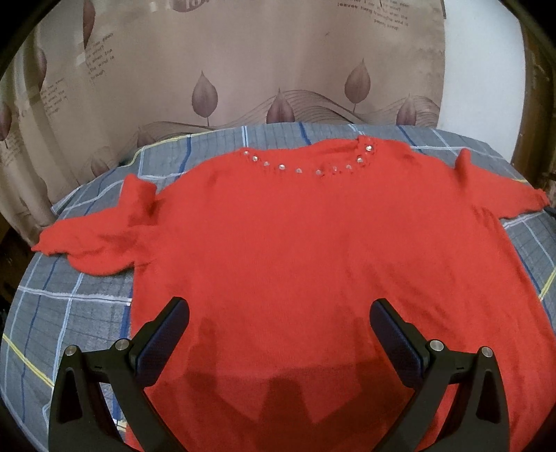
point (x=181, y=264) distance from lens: 15.7 centimeters
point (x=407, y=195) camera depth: 20.4 centimeters
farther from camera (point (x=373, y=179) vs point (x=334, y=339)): Point (x=373, y=179)
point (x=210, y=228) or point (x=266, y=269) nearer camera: Point (x=266, y=269)
